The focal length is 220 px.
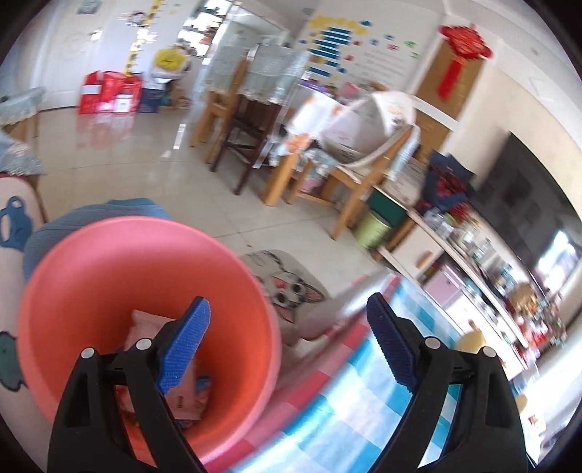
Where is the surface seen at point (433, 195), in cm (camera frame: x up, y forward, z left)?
(27.5, 121.2, -95.4)

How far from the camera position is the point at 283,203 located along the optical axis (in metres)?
1.552

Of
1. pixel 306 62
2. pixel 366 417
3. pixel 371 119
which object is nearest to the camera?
pixel 366 417

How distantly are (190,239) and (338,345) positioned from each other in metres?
0.217

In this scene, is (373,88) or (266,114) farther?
(373,88)

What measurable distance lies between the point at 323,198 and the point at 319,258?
2.788 ft

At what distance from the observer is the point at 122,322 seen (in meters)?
0.218

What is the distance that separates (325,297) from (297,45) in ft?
8.868

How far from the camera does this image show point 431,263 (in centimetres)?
125.4

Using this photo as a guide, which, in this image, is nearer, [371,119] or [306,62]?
[306,62]

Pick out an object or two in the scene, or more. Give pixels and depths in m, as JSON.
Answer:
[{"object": "round pink plastic bin", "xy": [121, 273], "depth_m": 0.193}]

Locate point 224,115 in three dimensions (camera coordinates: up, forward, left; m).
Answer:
(0.840, 1.333, 0.432)

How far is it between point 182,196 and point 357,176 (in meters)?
1.019

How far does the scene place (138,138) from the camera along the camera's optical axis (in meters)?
1.427

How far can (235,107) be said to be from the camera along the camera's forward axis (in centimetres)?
122.2

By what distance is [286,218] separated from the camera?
1394mm

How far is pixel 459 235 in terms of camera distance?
1126 mm

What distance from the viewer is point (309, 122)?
3.596ft
